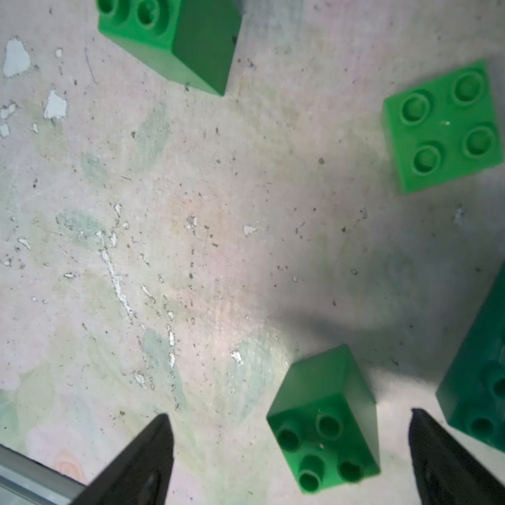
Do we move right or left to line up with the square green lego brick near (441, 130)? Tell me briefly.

right

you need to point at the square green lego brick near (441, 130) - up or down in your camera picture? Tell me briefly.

Head up to aim at the square green lego brick near (441, 130).

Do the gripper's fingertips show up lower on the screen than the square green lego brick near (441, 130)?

Yes.

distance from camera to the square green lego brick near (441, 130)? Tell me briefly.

Around 9.5cm.

